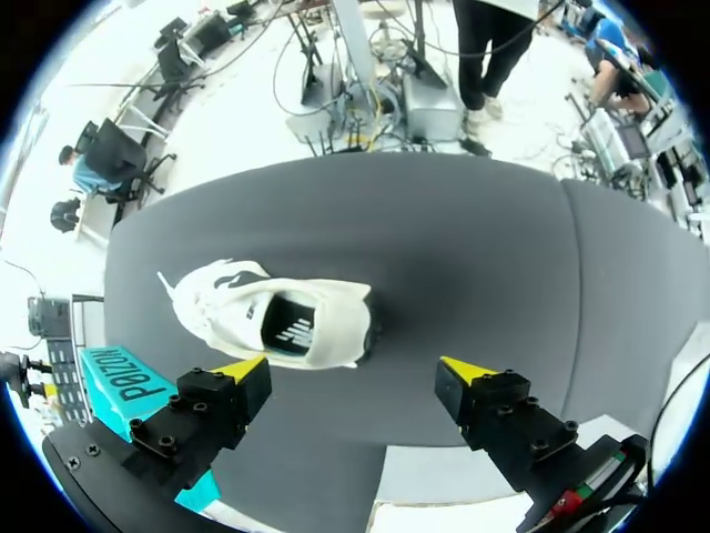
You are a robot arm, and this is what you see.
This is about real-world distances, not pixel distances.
How far does point 510,237 sit from point 263,449? Reply in plain English. -> Best guess: 45.0 cm.
How far does point 443,219 sit from point 154,258? Reply in plain English. -> Best guess: 53.7 cm.
How far does point 413,177 sit from point 359,362? Reply in plain English. -> Best guess: 22.6 cm.
Point 413,177 is how far from the camera? Reply in plain English. -> About 26.1 cm from the camera.
Need the farther of point 154,258 and point 263,449 from the camera. Reply in plain English. -> Point 154,258 is the more distant one.
Quick one: depth of point 510,237? Reply in plain English. -> 22.9 cm, roughly.
What's the camera depth reading for point 482,343? Reply in plain English. -> Approximately 22.4 cm.
How far is point 443,219 from where the picture was taken? Reply in plain English. -> Depth: 24.9 cm.
